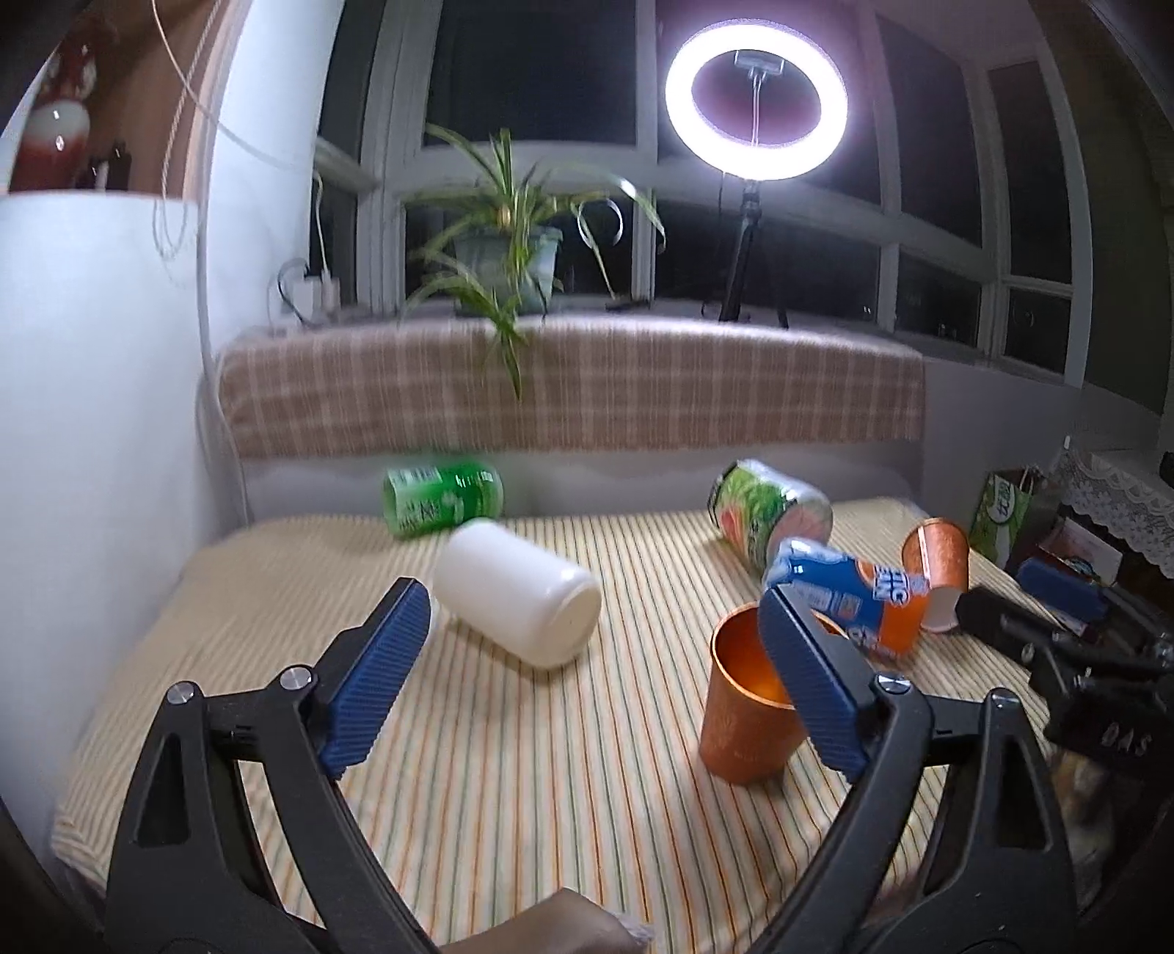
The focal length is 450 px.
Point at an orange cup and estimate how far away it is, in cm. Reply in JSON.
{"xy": [935, 551], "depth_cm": 29.3}
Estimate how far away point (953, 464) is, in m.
0.587
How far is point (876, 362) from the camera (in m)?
0.494
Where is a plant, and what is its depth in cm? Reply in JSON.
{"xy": [503, 203], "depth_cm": 50.1}
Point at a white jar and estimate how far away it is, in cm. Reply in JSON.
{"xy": [527, 597], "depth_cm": 25.2}
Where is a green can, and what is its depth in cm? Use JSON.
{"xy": [422, 498], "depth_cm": 40.7}
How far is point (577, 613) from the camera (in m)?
0.264
